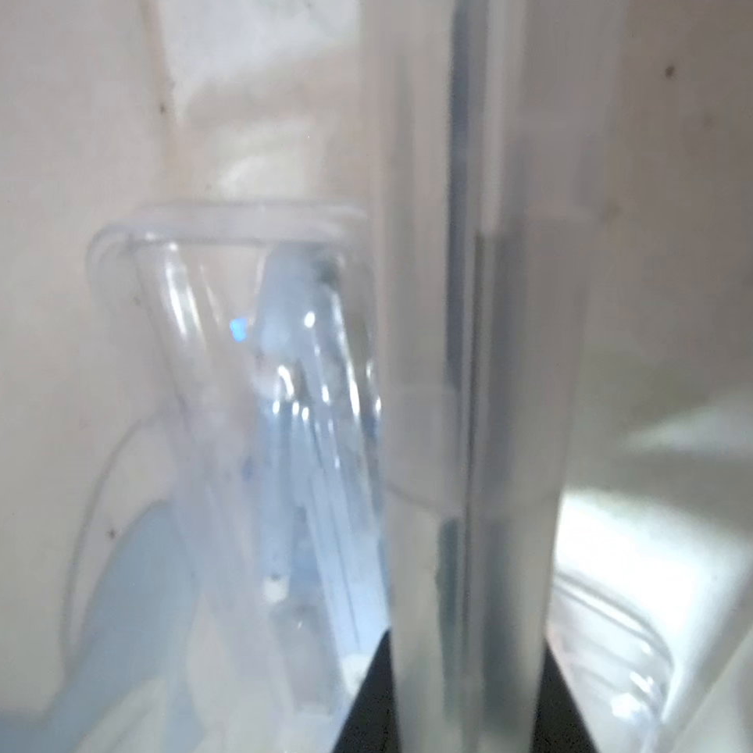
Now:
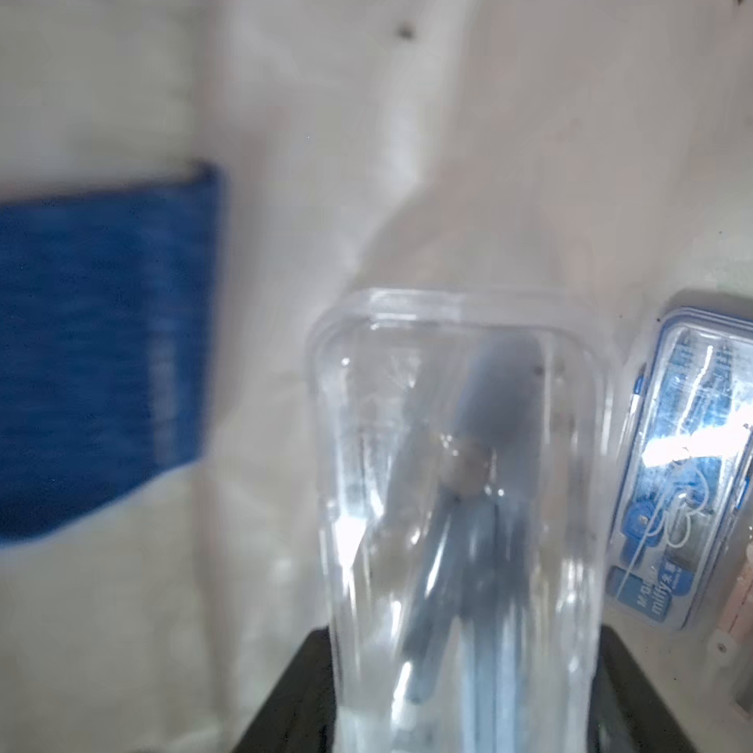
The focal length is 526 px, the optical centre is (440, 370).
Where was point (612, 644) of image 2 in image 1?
moved
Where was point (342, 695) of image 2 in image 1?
moved
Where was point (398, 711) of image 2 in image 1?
moved
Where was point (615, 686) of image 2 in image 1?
on the gripper
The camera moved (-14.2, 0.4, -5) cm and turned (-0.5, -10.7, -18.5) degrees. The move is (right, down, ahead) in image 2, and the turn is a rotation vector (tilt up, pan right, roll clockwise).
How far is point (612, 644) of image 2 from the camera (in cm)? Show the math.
In image 1: it moved, so can't triangulate
Depth ≈ 7.4 cm
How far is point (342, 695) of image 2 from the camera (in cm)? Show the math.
In image 1: it moved, so can't triangulate
Depth ≈ 8.2 cm
